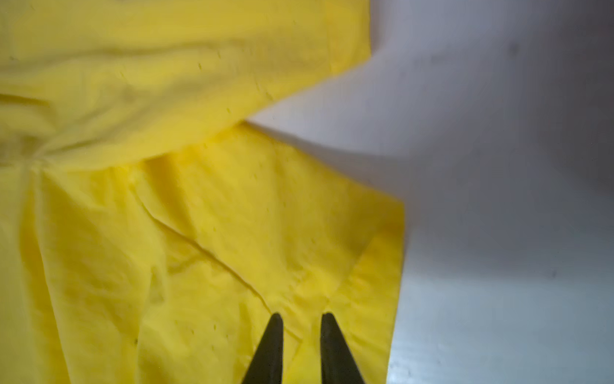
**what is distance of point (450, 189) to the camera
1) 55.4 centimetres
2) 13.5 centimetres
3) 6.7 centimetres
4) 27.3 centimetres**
2) 13.5 centimetres

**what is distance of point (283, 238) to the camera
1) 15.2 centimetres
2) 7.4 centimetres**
1) 15.2 centimetres

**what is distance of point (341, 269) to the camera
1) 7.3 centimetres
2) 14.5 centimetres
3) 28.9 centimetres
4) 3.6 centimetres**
2) 14.5 centimetres

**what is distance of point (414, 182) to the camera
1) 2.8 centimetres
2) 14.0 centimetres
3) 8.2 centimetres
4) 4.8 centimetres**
2) 14.0 centimetres

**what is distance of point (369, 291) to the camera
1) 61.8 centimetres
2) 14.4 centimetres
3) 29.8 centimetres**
2) 14.4 centimetres

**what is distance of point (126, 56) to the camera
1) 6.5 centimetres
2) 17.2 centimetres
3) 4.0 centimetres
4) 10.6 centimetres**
2) 17.2 centimetres

